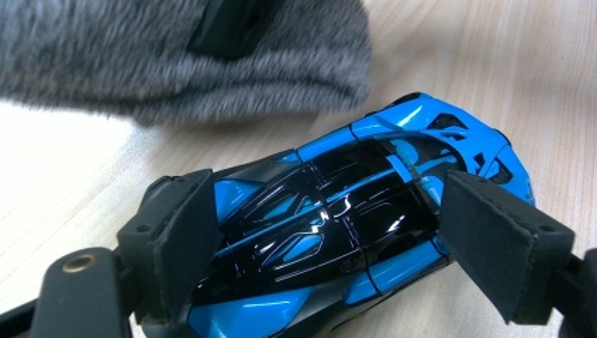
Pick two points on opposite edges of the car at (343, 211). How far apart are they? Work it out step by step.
True size ≈ 6.2 cm
Edge pixels: (315, 141), (379, 302)
Apparent size = sqrt((379 - 315)^2 + (302 - 141)^2) = 173 px
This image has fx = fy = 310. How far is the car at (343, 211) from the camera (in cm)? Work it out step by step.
Distance from the camera = focal length * true size / apparent size = 310 * 6.2 / 173 = 11.1 cm
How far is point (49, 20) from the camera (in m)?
0.08
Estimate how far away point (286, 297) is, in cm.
9.2
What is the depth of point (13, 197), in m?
0.14
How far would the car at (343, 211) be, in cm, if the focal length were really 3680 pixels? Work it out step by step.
Distance from the camera = focal length * true size / apparent size = 3680 * 6.2 / 173 = 131.9 cm
